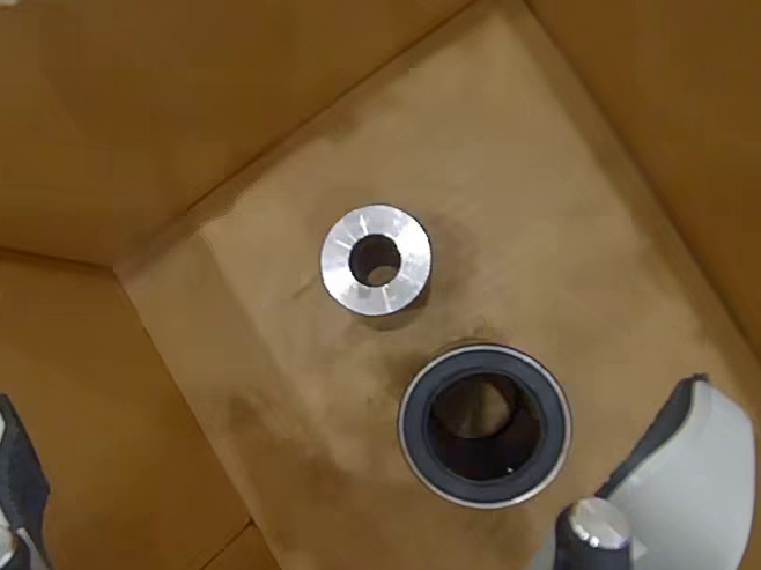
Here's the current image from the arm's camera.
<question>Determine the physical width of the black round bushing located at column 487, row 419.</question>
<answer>0.061 m</answer>
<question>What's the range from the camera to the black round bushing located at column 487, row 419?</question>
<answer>0.223 m</answer>
